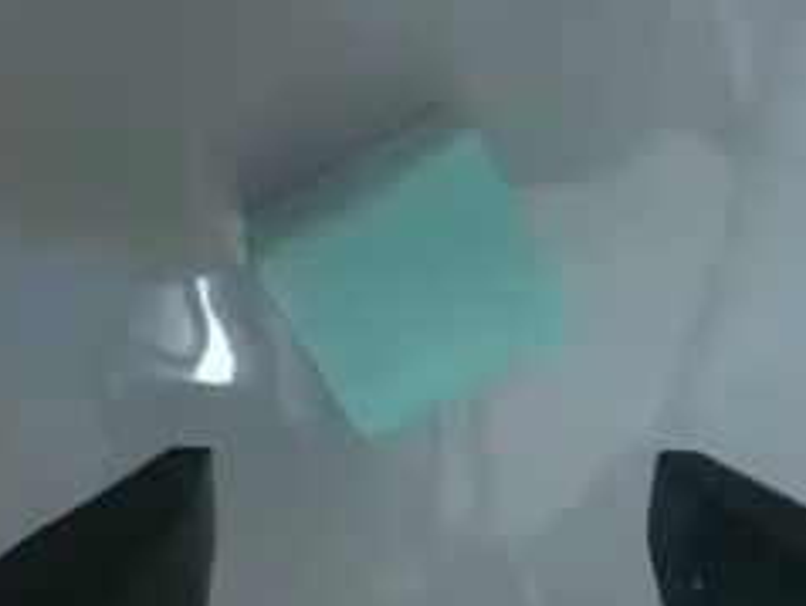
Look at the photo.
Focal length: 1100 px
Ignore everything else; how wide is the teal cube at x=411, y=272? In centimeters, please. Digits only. 2.9
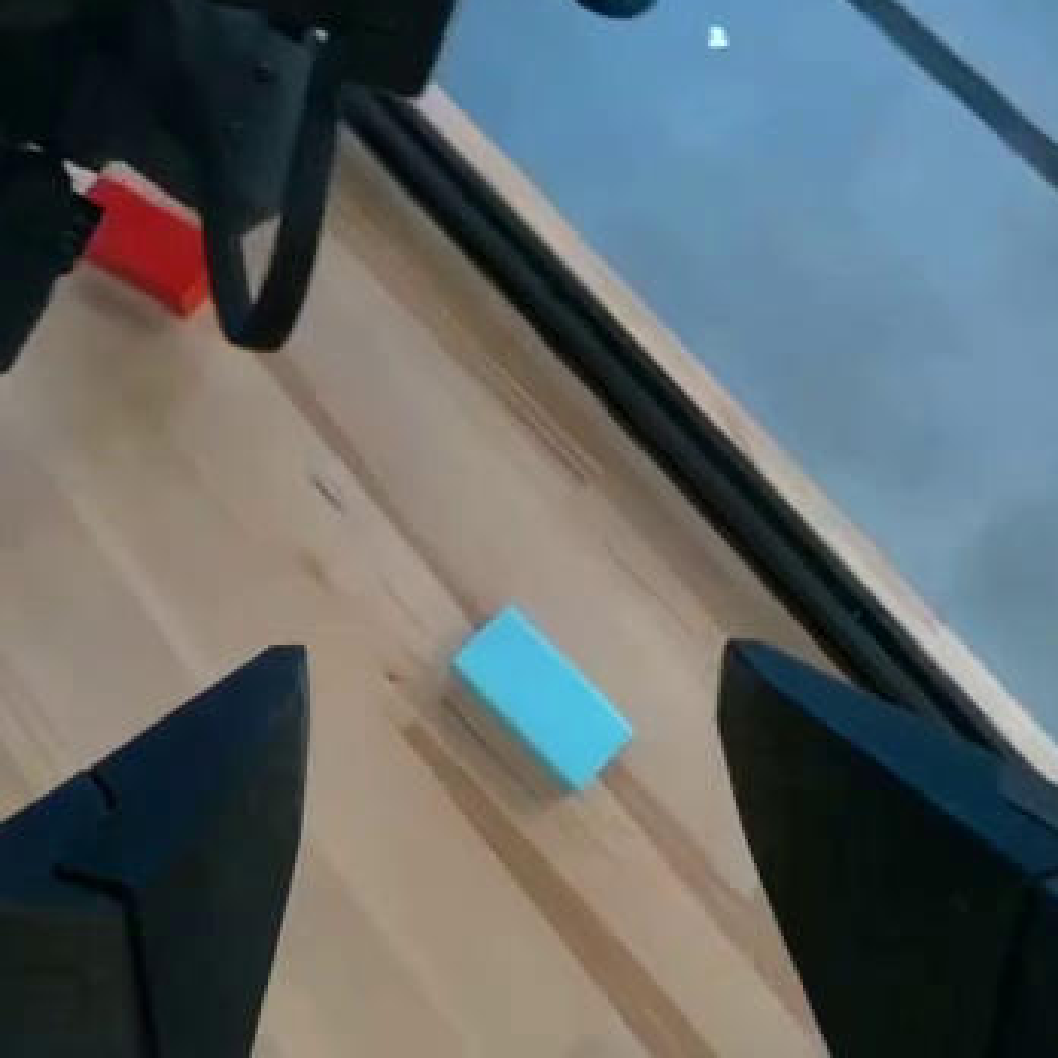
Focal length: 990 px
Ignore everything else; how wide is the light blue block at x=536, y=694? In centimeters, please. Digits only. 3.1
